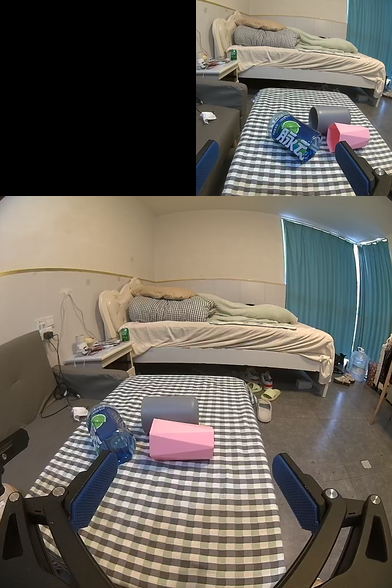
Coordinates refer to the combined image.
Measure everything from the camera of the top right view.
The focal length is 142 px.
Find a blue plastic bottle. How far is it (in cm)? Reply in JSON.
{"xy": [294, 139], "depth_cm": 26.2}
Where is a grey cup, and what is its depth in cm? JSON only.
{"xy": [330, 120], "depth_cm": 32.6}
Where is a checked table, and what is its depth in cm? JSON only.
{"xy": [282, 185], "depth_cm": 22.1}
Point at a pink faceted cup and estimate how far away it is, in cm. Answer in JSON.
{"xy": [347, 136], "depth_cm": 26.8}
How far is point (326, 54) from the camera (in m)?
1.456
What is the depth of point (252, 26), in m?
1.728
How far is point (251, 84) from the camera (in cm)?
187.3
